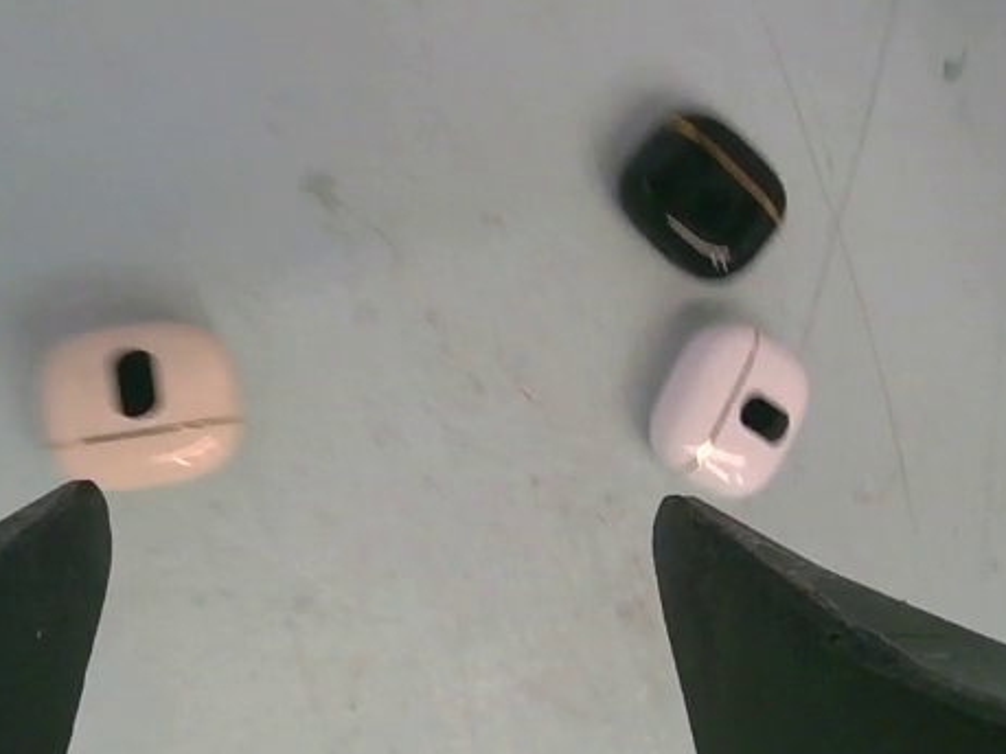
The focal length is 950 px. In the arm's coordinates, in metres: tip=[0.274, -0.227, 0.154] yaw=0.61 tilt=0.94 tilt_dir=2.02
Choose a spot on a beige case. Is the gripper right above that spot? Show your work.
Beige case: at (167, 446)
Spot straight below the gripper: (282, 483)
Error right in the image ≈ -0.033 m
Error up in the image ≈ 0.012 m
Image right, in the arm's axes = (cos(yaw), sin(yaw)) = (cos(0.61), sin(0.61)) = (0.820, 0.573)
Image up, in the arm's axes = (-sin(yaw), cos(yaw)) = (-0.573, 0.820)
Move = error right · image right + error up · image up = -0.033 · (0.820, 0.573) + 0.012 · (-0.573, 0.820) = (-0.034, -0.009) m
New position = tip + move = (0.274, -0.227) + (-0.034, -0.009) = (0.240, -0.236) m
Length of the move = √((-0.034)² + (-0.009)²) = 0.035 m
Lined up (within 0.02 m)? 0.035 ≥ 0.02, so no
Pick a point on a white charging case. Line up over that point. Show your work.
White charging case: at (735, 393)
Spot straight below the gripper: (282, 483)
Error right in the image ≈ 0.139 m
Error up in the image ≈ 0.028 m
Image right, in the arm's axes = (cos(yaw), sin(yaw)) = (cos(0.61), sin(0.61)) = (0.820, 0.573)
Image up, in the arm's axes = (-sin(yaw), cos(yaw)) = (-0.573, 0.820)
Move = error right · image right + error up · image up = 0.139 · (0.820, 0.573) + 0.028 · (-0.573, 0.820) = (0.098, 0.103) m
New position = tip + move = (0.274, -0.227) + (0.098, 0.103) = (0.372, -0.124) m
Length of the move = √(0.098² + 0.103²) = 0.142 m
Lined up before moving (within 0.02 m)? 0.142 ≥ 0.02, so no
